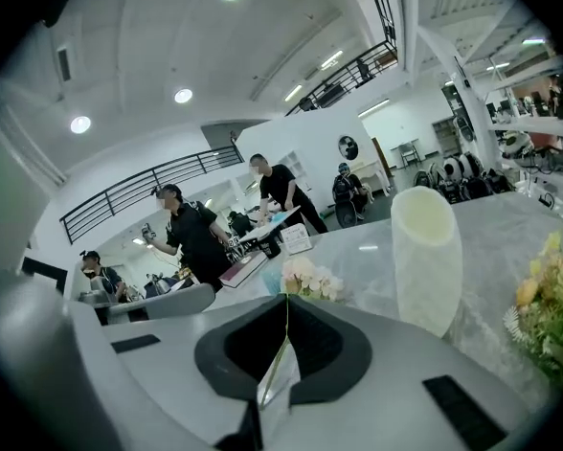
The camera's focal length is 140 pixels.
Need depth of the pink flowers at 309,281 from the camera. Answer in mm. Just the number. 247
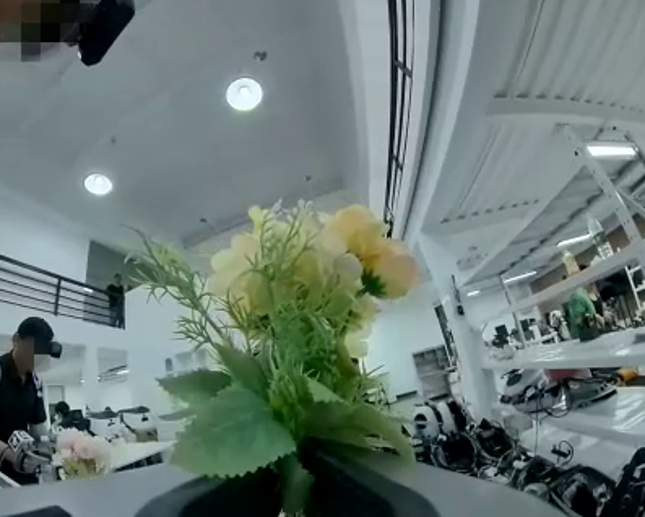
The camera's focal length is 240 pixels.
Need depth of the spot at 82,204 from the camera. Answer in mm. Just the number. 4066
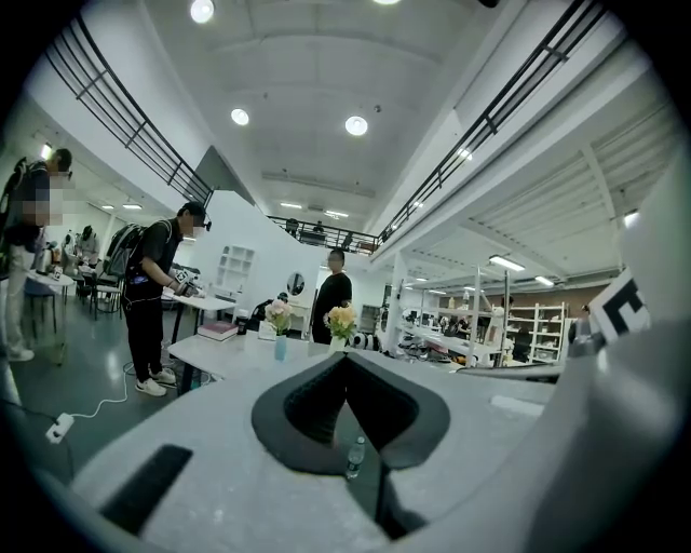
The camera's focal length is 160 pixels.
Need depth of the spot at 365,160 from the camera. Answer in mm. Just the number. 5097
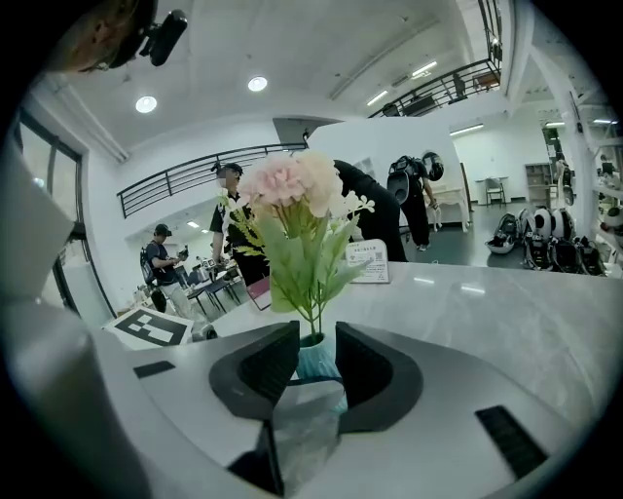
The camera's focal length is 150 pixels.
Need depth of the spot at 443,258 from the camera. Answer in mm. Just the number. 1551
